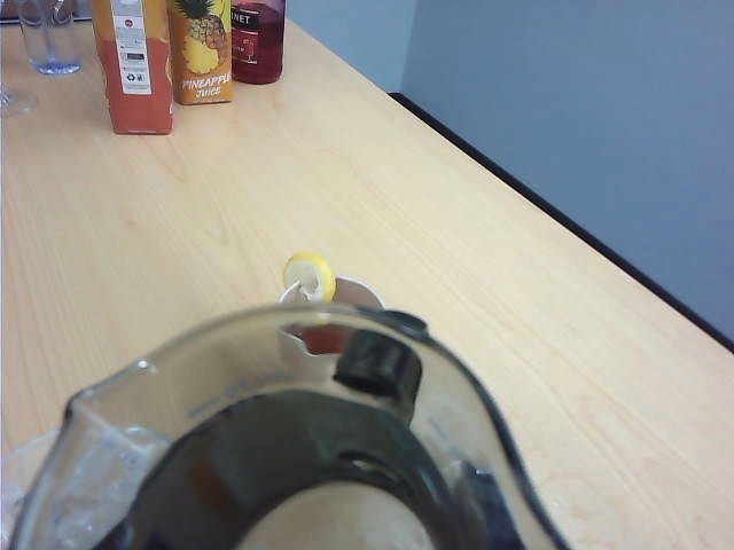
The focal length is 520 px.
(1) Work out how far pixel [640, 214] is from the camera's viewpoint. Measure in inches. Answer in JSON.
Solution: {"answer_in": 64.0}
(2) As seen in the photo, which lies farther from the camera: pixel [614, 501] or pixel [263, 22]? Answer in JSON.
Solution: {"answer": "pixel [263, 22]"}
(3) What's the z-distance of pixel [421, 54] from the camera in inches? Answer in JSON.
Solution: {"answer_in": 90.2}
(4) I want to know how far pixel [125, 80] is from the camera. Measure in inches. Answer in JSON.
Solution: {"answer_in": 22.4}
